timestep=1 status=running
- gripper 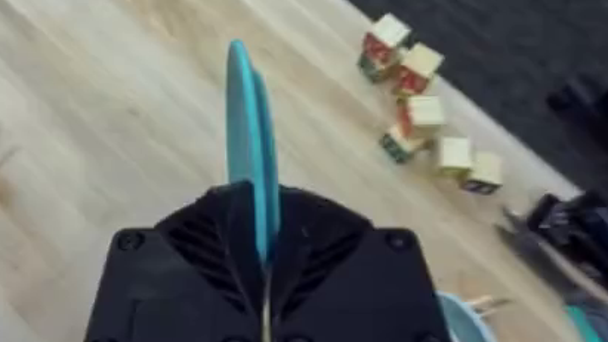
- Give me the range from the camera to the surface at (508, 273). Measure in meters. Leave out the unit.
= 0.522
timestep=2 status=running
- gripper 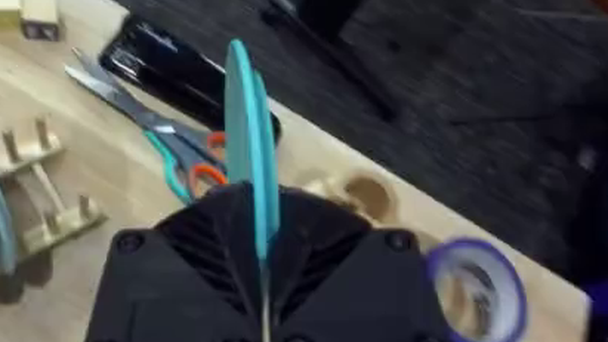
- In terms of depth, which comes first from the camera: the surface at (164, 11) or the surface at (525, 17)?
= surface at (164, 11)
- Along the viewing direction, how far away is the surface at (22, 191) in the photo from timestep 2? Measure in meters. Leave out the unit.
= 0.428
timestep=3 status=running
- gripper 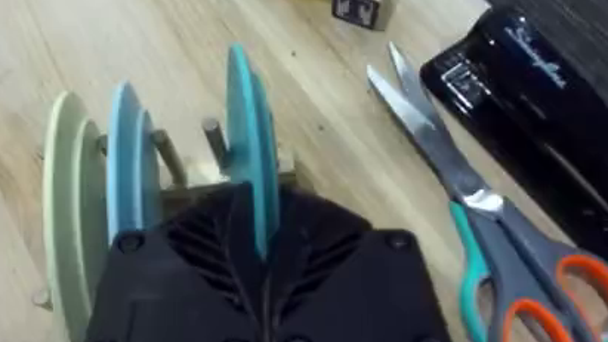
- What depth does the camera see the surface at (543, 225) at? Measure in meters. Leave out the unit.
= 0.300
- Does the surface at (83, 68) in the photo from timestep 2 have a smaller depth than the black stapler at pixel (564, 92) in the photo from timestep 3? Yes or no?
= no
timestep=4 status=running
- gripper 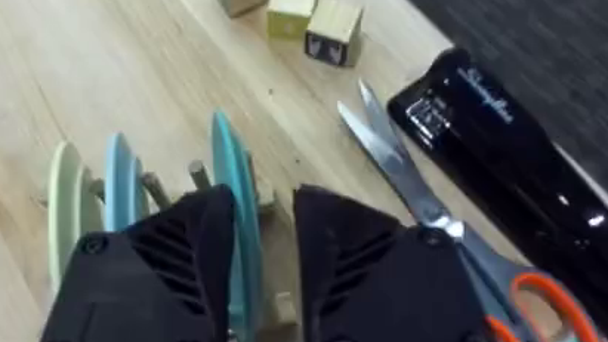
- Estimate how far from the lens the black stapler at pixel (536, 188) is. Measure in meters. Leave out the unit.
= 0.294
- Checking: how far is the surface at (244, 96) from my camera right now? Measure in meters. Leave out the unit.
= 0.363
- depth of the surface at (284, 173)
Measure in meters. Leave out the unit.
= 0.343
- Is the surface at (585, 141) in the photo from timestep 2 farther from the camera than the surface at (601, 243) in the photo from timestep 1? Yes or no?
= yes
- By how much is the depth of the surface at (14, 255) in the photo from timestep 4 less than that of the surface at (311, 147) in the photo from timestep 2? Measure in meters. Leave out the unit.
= 0.228
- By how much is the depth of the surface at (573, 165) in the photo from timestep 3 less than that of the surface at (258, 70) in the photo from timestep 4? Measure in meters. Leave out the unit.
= 0.097
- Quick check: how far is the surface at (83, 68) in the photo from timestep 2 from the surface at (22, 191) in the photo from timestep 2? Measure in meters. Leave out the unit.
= 0.129
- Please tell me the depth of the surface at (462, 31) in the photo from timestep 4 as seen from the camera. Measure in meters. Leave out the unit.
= 1.440
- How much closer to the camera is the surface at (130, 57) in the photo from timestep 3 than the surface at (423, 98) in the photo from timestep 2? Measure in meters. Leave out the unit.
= 1.485
